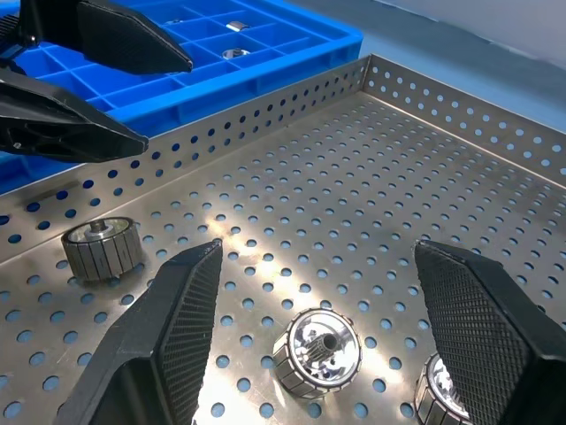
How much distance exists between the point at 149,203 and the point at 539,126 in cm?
34.0

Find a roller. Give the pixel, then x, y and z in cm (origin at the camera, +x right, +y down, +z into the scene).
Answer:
(317,351), at (1.9, 6.6, 16.1)

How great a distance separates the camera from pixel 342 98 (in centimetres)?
39.5

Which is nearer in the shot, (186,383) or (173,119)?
(186,383)

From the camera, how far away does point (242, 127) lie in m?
0.303

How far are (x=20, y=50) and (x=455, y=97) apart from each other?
0.354m

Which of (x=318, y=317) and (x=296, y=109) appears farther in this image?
(x=296, y=109)

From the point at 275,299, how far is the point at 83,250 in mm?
110

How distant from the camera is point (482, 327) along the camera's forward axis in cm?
7.0

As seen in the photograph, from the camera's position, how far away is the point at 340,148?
1.074ft

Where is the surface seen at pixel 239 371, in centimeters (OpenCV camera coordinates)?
(-1.9, 8.3, 17.8)

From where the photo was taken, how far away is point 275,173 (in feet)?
0.962

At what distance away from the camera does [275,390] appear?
0.173 meters

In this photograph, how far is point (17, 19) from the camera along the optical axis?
0.512 ft

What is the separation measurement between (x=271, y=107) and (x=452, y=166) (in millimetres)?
175

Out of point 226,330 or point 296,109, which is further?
point 296,109

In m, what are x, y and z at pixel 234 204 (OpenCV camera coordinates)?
(-0.031, -0.004, 0.262)

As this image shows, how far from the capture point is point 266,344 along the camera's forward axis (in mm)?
189
